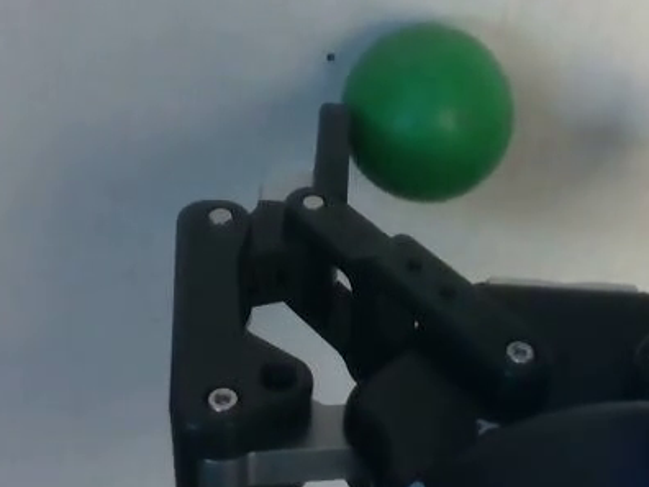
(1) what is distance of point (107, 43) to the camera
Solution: The camera is 0.271 m from point (107, 43).
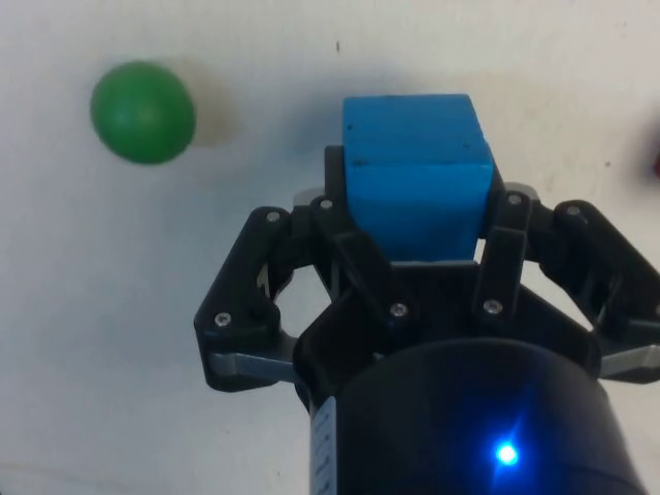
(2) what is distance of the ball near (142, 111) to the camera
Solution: The camera is 0.257 m from the ball near (142, 111).
